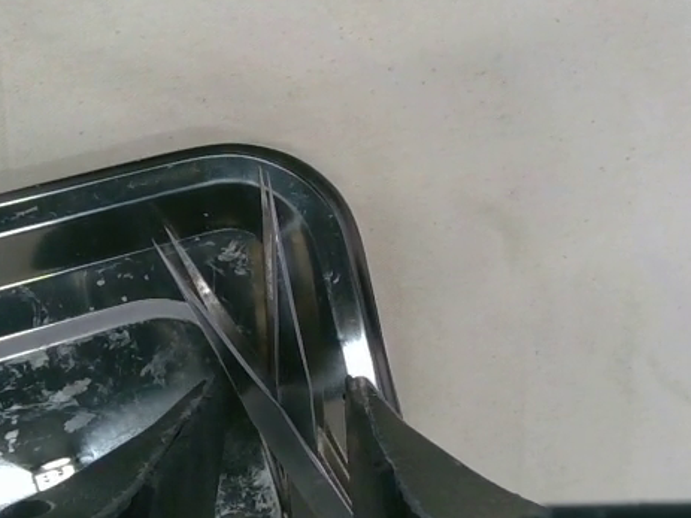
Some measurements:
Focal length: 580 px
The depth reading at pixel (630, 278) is 192 mm.
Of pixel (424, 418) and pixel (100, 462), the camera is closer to pixel (100, 462).
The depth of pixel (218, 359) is 156 mm.
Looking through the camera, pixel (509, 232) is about 178 mm away.
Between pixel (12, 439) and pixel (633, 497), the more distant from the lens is pixel (633, 497).
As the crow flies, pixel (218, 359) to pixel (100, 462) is 68 mm.
